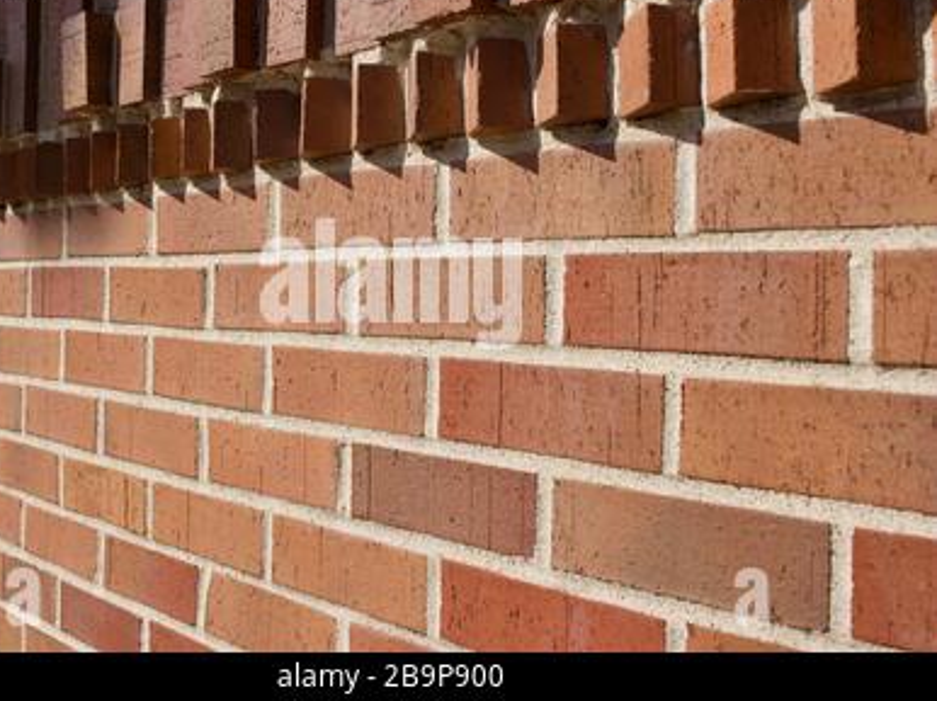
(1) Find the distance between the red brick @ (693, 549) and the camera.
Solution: 1222mm.
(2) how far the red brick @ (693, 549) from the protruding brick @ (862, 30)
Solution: 311mm.
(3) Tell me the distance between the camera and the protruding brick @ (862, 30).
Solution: 1116mm.
